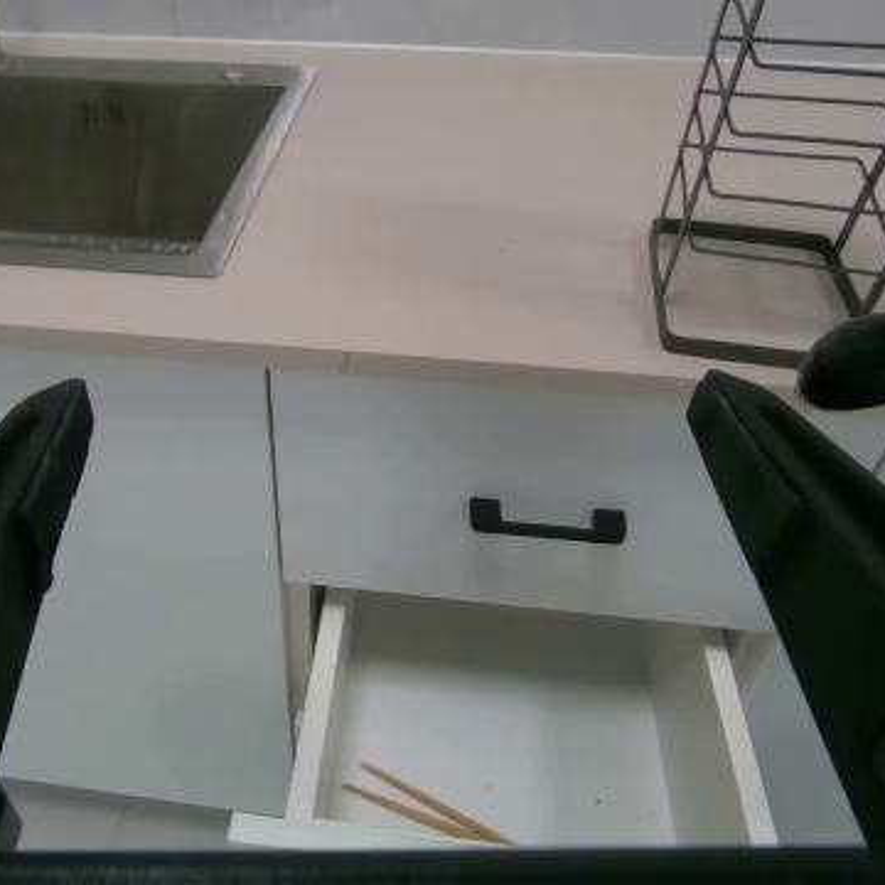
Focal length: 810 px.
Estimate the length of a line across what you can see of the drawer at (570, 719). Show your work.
True span ≈ 31.8 cm
Endpoints: (303, 719), (743, 719)
Apparent span = 743 - 303 = 440 px
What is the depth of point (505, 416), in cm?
47.8
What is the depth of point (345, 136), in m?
0.684
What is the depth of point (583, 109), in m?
0.736
